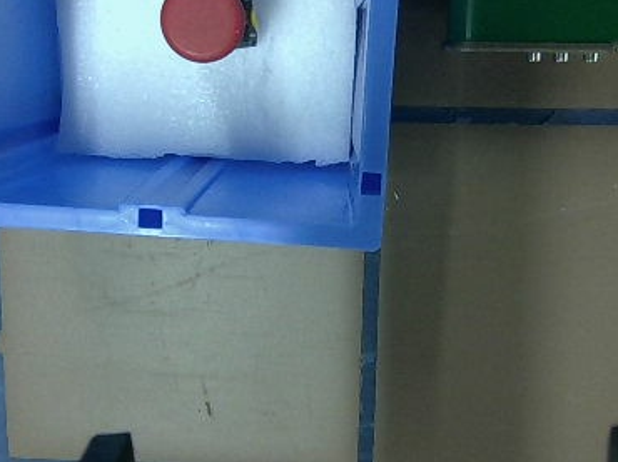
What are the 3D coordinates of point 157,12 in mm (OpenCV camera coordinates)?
(-82, -119, 414)

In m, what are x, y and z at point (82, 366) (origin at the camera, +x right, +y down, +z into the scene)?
(-0.146, 0.087, 0.506)

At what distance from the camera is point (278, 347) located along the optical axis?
19.61 inches

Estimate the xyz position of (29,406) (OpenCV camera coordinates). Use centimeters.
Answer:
(-18.2, 11.4, 51.3)

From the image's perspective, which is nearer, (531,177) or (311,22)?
(311,22)

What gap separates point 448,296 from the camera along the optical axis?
48.6 cm

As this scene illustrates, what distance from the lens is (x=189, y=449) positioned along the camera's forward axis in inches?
20.36

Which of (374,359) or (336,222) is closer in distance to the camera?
(336,222)

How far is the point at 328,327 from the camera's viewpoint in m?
0.49

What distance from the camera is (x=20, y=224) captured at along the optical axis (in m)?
0.34

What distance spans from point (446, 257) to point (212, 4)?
0.736 ft

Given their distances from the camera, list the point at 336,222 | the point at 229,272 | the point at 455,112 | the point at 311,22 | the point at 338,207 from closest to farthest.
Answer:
1. the point at 336,222
2. the point at 338,207
3. the point at 311,22
4. the point at 455,112
5. the point at 229,272

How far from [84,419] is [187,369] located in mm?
78

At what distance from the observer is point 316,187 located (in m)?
0.40

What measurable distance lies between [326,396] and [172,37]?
0.26 m

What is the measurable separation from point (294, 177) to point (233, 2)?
11.4 cm

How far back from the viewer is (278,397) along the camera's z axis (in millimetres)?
506

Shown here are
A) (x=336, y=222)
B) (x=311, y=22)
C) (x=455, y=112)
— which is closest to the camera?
(x=336, y=222)

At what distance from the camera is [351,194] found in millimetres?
360

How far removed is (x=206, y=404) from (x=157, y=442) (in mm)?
42

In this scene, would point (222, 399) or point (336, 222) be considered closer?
point (336, 222)

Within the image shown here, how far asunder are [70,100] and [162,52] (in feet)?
0.19

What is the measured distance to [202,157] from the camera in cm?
43.9
